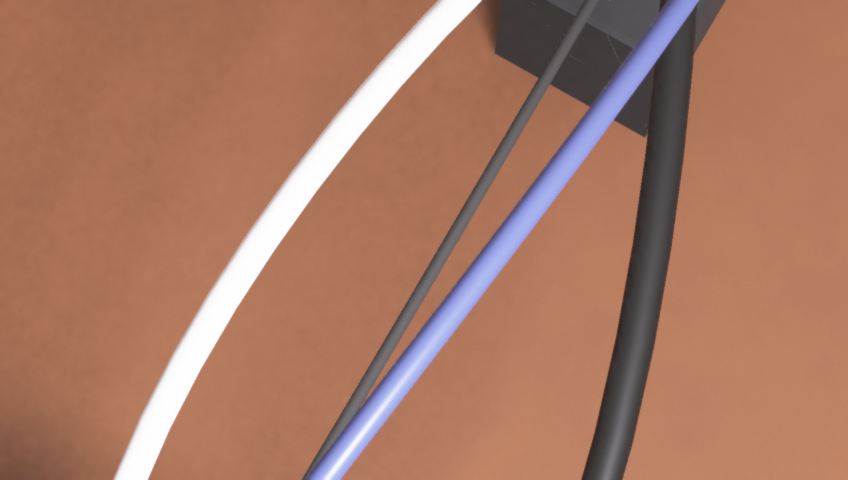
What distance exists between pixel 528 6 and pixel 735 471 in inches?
7.25

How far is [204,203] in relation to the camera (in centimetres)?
84.8

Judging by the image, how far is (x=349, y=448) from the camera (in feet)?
1.677

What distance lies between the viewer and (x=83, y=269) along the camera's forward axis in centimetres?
84.1

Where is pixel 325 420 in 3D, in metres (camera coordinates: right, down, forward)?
(-0.036, 0.065, 0.828)

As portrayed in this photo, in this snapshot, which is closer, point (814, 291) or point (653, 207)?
point (653, 207)

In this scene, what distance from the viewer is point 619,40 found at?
2.573 feet

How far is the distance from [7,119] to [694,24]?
0.306 metres

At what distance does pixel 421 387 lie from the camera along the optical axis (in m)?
0.832

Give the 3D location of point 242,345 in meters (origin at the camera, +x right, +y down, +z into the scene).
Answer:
(-0.066, 0.039, 0.835)

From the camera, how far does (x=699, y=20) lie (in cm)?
78.7

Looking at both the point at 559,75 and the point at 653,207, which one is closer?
the point at 653,207

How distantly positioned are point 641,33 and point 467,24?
0.342 feet

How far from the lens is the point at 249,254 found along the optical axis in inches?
25.18

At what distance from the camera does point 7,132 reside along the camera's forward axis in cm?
85.4

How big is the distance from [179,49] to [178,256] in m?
0.081

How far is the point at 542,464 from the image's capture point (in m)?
0.826

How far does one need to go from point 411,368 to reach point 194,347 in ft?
0.458

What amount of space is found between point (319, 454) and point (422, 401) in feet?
0.687

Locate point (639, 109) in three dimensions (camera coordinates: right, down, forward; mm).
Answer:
(79, -48, 833)
